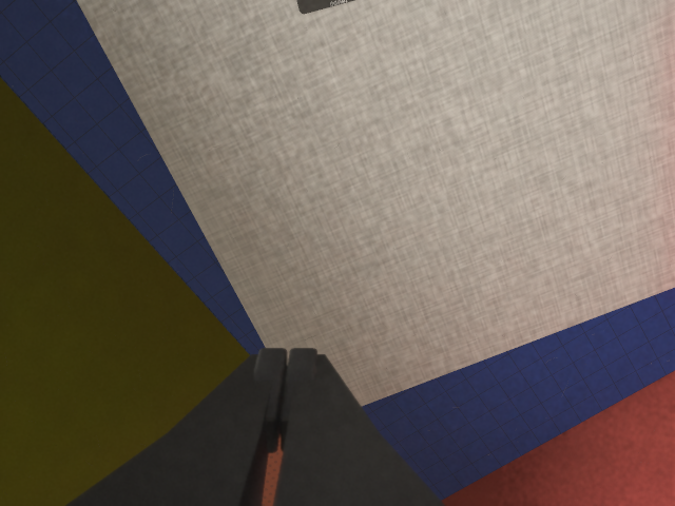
**Shift the hand to face the point at (336, 120): how much over and up or down?**
0.015 meters to the right, then 0.034 meters up

**How far in front of the end effector tip, along its axis, is the point at (336, 120)?**
About 0.257 meters

**What is the projected distance from the fingertips to the point at (233, 17) along the approach direction?**
About 0.257 meters

**The point at (232, 46) - right of the hand or not?**
No

